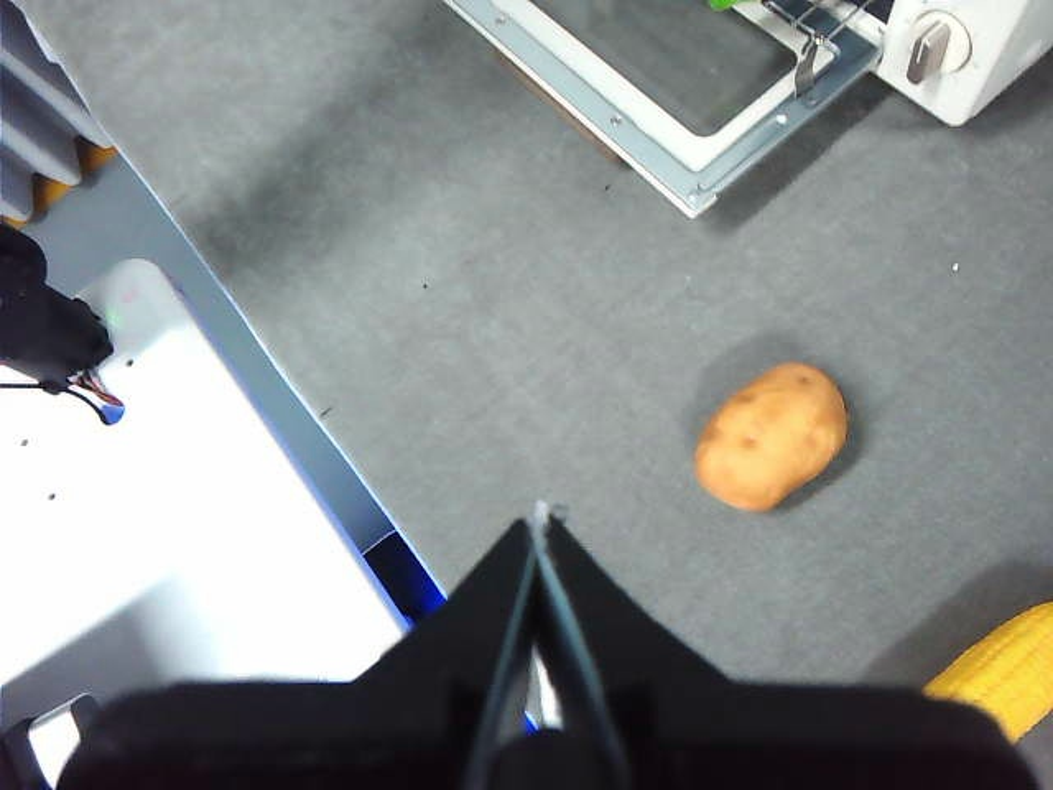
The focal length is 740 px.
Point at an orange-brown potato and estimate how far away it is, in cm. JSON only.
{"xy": [780, 428], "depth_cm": 39.0}
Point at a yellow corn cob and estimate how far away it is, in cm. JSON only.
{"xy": [1004, 675], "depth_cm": 35.3}
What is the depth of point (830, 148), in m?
0.500
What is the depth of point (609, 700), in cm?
7.3
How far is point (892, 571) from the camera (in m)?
0.414
